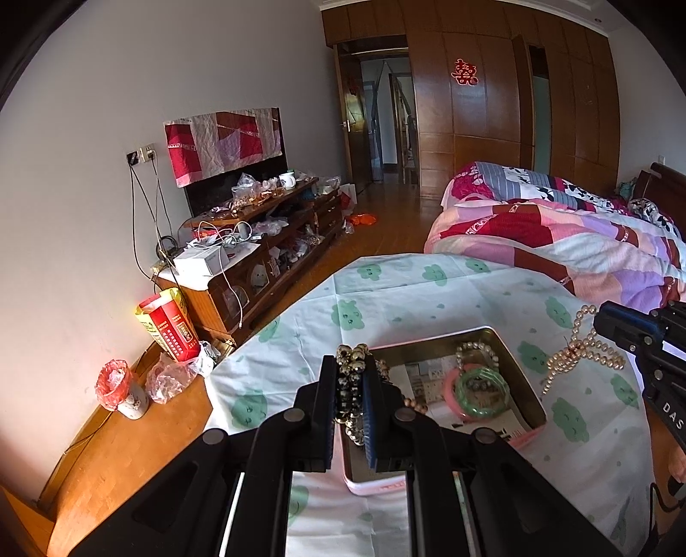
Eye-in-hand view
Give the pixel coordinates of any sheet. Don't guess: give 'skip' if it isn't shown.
(386, 291)
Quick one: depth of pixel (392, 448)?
approx. 2.6 inches
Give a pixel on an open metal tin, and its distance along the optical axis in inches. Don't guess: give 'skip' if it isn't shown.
(450, 336), 11.4 inches
